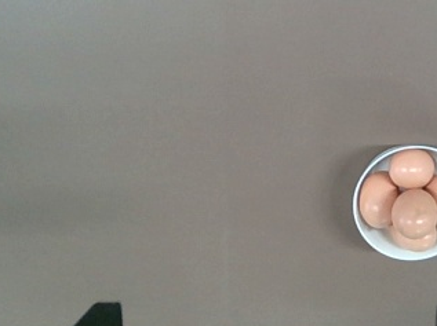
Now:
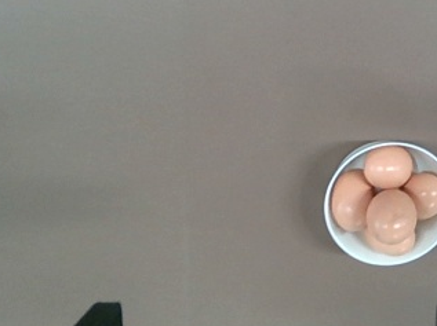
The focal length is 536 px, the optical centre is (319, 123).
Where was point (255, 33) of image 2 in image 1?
[290, 47]
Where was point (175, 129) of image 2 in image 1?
[217, 134]
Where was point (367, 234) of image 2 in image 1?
[392, 230]
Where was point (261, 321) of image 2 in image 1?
[293, 313]
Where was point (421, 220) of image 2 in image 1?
out of view
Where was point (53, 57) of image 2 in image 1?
[110, 69]
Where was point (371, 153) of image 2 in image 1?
[396, 155]
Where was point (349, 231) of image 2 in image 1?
[375, 228]
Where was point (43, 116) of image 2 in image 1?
[100, 122]
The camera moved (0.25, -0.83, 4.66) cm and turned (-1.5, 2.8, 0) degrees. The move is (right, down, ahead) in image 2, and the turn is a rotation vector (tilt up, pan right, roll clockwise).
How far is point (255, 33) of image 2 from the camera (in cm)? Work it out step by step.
Same point in image 1: (290, 47)
Lens distortion: small
With the camera's turn undone = (290, 47) rotated by (1.5, -2.8, 0) degrees = (263, 32)
Disparity in x = 263 - 255 = 8 px, too small to triangulate
Estimated depth ≈ 47.6 cm
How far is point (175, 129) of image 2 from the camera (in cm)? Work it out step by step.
Same point in image 1: (217, 134)
Lens distortion: small
With the camera's turn undone = (217, 134) rotated by (1.5, -2.8, 0) degrees = (190, 120)
Disparity in x = 190 - 175 = 15 px
Pixels from centre = 190 - 319 = -129 px
Depth = (focal length * move right - pixels from centre * move ahead) / disparity = (536 * 0.25 - (-129) * 4.66) / 15 = (134 - (-601.14)) / 15 = 735.14 / 15 = 49.0 cm
